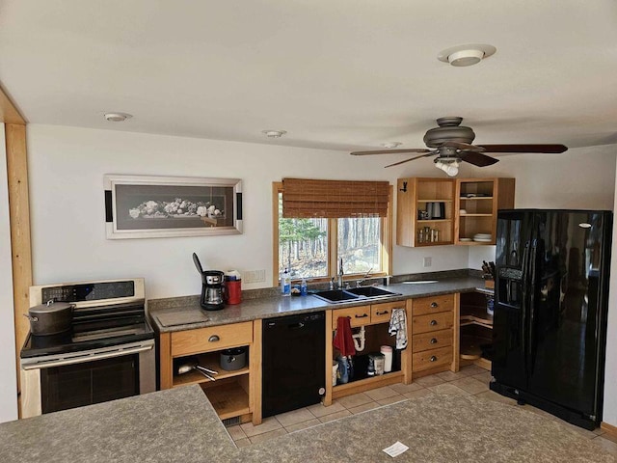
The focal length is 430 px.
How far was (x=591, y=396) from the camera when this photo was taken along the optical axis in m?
3.24

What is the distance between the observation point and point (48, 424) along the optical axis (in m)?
1.46

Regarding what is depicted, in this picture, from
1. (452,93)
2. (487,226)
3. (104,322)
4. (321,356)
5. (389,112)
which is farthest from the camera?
(487,226)

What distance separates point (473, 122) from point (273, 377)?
233 cm

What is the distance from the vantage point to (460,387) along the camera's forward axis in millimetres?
3961

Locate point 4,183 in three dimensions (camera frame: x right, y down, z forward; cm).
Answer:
(-201, -31, 282)

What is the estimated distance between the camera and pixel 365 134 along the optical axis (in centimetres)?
321

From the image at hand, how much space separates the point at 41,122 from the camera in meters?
2.85

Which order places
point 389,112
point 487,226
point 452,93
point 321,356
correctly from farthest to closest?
point 487,226
point 321,356
point 389,112
point 452,93

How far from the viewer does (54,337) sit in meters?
2.63

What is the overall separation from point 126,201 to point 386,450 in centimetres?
264

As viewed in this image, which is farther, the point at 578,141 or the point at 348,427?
the point at 578,141

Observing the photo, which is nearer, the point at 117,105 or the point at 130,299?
the point at 117,105

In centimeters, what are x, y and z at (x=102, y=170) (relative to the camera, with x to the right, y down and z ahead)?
(-151, -45, 314)

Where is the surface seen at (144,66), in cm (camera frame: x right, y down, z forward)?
(-65, -66, 170)

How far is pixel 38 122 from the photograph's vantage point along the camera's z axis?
289 cm

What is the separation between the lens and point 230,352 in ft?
10.6

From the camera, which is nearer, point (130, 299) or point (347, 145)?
point (130, 299)

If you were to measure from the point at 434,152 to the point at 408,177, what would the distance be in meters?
1.74

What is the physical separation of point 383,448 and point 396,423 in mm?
177

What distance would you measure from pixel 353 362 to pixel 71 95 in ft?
10.4

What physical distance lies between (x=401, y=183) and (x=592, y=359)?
86.9 inches

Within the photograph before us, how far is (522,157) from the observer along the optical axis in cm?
448
